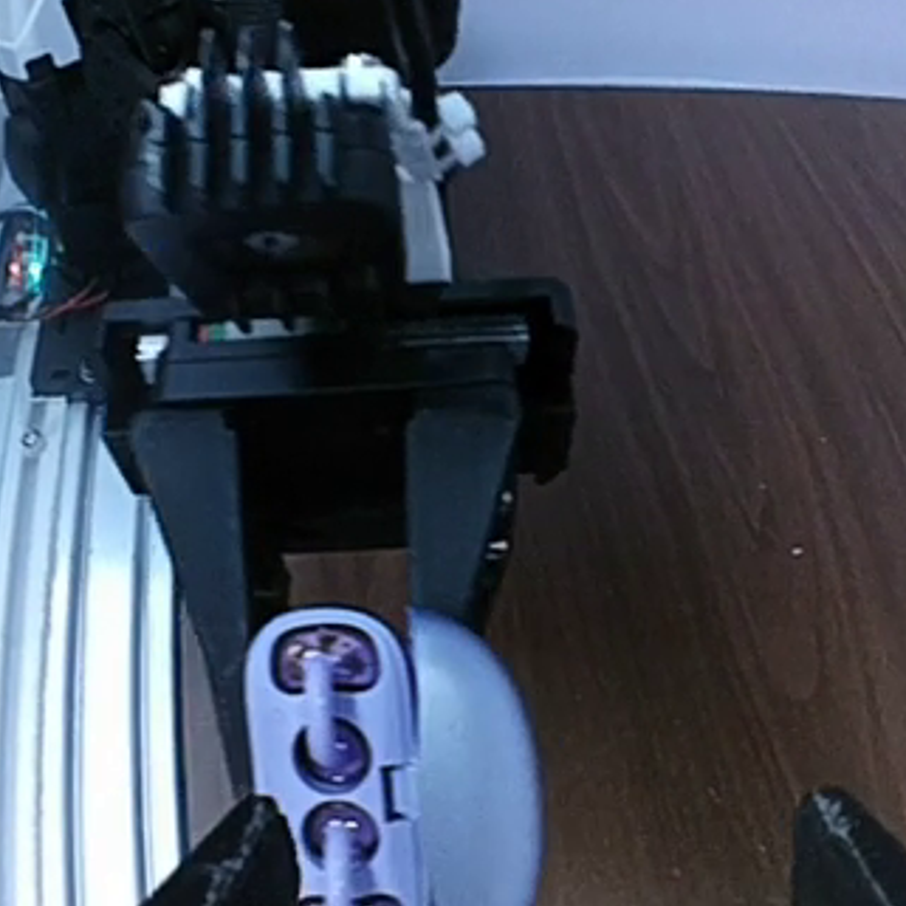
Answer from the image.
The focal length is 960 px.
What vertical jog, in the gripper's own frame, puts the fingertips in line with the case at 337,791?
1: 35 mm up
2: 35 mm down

2

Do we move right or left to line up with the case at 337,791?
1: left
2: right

1

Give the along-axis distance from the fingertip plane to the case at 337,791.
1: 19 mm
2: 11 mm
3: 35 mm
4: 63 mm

3

